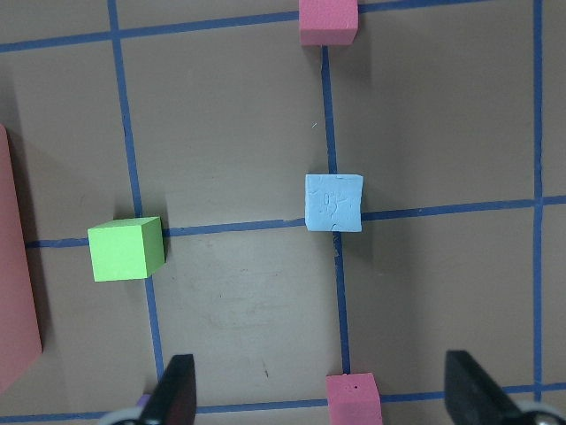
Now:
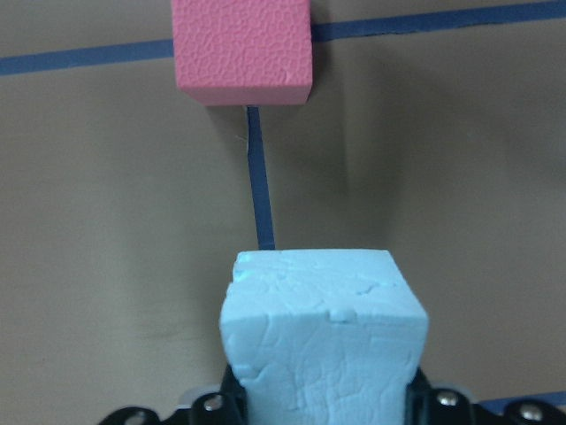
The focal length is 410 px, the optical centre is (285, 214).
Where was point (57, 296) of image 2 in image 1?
[221, 143]
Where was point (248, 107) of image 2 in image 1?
[323, 46]
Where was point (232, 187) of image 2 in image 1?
[312, 87]
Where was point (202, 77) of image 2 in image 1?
[311, 25]
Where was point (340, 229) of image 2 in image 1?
[367, 111]
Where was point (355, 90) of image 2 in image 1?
[377, 38]
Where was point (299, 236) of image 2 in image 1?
[346, 114]
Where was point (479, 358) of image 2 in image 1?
[440, 182]
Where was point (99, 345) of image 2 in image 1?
[241, 170]
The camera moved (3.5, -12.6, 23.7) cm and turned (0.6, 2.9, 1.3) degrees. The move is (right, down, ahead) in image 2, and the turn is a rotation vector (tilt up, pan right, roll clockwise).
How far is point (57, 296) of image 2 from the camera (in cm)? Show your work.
Match in image 1: (221, 143)
Lens distortion: small
Corrected for the turn = (221, 143) rotated by (-0.6, -2.9, -1.3) degrees = (198, 148)
Disparity in y = 148 - 296 = -148 px
Pixels from centre = 148 - 214 = -66 px
Depth = (focal length · move down - pixels from centre · move ahead) / disparity = (410 · (-12.6) - (-66) · 23.7) / (-148) = (-5166 - (-1564.2)) / (-148) = -3601.8 / (-148) = 24.3 cm
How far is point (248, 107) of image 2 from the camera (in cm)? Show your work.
Match in image 1: (323, 46)
Lens distortion: small
Corrected for the turn = (323, 46) rotated by (-0.6, -2.9, -1.3) degrees = (298, 51)
Disparity in y = 51 - 107 = -56 px
Pixels from centre = 51 - 214 = -163 px
Depth = (focal length · move down - pixels from centre · move ahead) / disparity = (410 · (-12.6) - (-163) · 23.7) / (-56) = (-5166 - (-3863.1)) / (-56) = -1302.9 / (-56) = 23.3 cm
